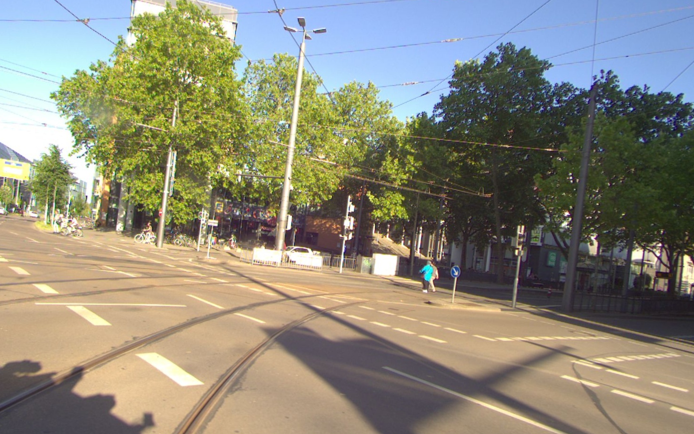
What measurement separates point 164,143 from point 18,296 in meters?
34.1

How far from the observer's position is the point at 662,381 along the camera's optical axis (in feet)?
28.8

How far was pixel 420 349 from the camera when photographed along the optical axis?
806 cm

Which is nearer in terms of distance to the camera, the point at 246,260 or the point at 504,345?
the point at 504,345

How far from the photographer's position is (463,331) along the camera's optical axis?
36.8 feet

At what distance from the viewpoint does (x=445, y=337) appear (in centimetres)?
1004

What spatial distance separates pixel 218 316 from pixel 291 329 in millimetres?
1447

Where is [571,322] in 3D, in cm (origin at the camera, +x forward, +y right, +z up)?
(1853, 861, -394)

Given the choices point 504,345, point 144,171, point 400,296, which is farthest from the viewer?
point 144,171

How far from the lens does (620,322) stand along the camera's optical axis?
2175 centimetres

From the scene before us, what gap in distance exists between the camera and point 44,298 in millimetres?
7804

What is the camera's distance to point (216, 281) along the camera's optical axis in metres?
15.0

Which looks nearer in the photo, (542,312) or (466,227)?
(542,312)

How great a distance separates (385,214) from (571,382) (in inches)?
1074

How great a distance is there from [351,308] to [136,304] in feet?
19.6

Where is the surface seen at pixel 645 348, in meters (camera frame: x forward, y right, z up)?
(13.78, 8.45, -3.63)

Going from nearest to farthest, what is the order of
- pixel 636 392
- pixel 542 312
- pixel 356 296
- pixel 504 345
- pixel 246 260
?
1. pixel 636 392
2. pixel 504 345
3. pixel 356 296
4. pixel 542 312
5. pixel 246 260

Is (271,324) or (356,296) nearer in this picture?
(271,324)

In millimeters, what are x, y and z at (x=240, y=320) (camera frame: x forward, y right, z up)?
(8395, -1981, -1844)

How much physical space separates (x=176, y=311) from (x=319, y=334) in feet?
8.88

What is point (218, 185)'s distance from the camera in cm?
4442

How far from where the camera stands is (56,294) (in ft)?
28.1

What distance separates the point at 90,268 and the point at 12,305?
7724mm
